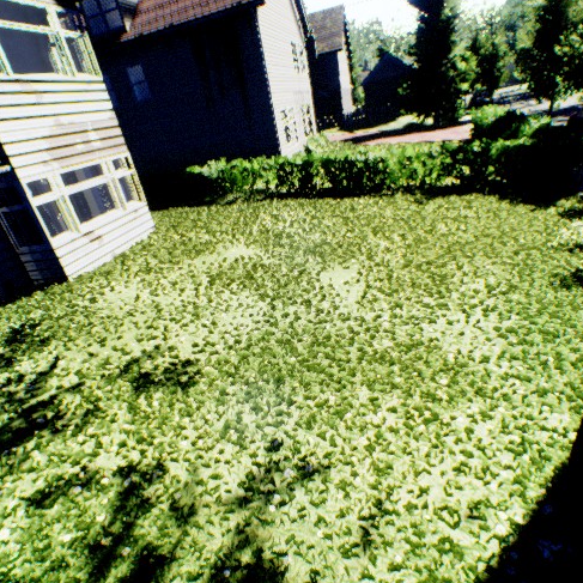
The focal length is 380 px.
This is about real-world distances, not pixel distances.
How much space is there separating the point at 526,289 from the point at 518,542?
18.1 feet

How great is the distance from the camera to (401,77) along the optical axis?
41.3 m

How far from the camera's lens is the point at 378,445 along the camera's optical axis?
4.38m

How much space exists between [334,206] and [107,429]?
36.0 feet

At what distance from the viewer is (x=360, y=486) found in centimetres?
390

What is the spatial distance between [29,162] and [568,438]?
11.1 m

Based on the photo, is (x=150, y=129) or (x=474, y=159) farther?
(x=150, y=129)

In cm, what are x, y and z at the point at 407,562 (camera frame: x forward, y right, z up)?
(321, 101, -237)

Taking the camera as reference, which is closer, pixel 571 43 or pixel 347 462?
pixel 347 462

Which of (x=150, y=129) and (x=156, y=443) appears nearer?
(x=156, y=443)

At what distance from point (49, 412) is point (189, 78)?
18.4 m

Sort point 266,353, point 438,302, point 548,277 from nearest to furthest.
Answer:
point 266,353 < point 438,302 < point 548,277

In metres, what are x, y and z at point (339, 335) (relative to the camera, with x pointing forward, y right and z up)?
(6.46, 0.81, -0.77)

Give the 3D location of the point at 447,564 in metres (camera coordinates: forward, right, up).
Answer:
(3.16, 1.33, -2.34)

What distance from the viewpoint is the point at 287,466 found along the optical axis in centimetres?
416

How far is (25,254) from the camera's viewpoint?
9407 mm

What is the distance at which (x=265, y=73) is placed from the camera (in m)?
18.2

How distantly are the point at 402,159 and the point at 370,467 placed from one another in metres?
13.2

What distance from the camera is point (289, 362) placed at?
579 centimetres

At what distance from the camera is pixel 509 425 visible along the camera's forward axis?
4.58 m

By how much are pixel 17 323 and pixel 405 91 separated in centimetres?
3908

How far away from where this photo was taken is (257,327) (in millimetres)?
6806

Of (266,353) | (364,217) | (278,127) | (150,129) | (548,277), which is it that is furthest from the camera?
(150,129)
